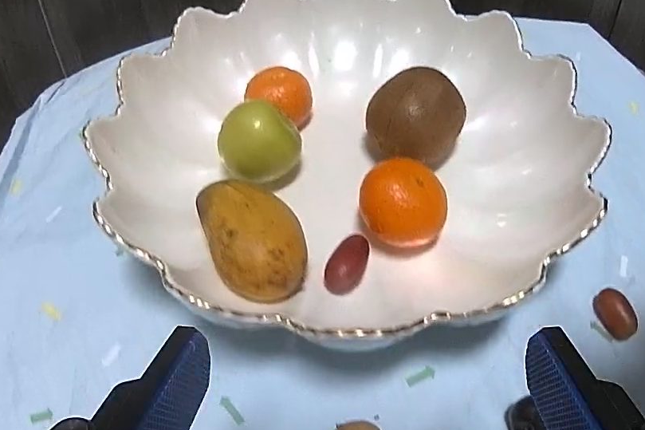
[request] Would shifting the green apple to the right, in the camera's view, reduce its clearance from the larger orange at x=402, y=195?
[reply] yes
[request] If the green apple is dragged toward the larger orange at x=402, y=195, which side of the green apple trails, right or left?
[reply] left
